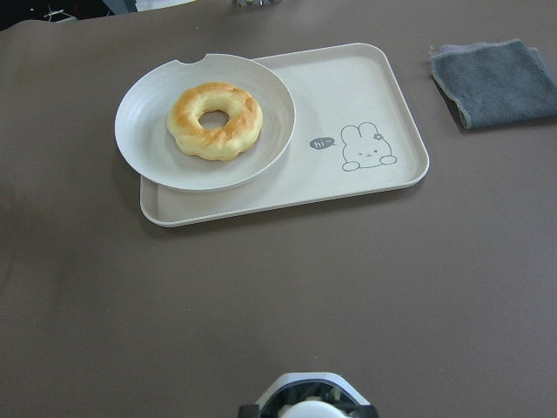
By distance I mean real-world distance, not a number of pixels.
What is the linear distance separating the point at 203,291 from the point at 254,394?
0.104 meters

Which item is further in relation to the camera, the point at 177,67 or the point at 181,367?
the point at 177,67

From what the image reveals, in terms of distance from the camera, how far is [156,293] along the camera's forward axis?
1.270 ft

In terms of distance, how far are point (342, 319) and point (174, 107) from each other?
0.944 ft

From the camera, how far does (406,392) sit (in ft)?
1.084

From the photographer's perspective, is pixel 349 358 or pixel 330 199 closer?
pixel 349 358

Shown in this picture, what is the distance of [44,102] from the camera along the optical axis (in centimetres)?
52.5

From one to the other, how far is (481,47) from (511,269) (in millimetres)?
293

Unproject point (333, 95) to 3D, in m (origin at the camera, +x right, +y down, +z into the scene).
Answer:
(0.067, -0.141, 0.494)

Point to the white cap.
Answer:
[310, 406]

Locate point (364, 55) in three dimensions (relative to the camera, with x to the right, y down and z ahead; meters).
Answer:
(0.110, -0.201, 0.522)

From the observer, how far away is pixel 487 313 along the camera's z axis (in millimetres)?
357

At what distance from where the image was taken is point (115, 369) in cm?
35.5

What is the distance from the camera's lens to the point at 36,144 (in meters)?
0.490

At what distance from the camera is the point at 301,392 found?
0.658 ft

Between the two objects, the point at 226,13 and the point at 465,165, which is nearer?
the point at 465,165

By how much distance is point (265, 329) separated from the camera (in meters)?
0.363

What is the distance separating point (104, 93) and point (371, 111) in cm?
34.1
